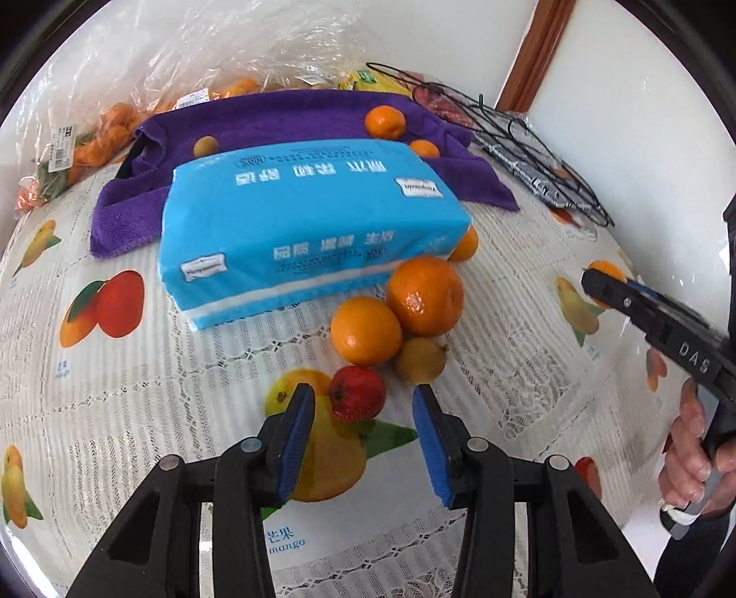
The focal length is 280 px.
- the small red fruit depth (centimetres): 11.6
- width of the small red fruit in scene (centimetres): 2.5
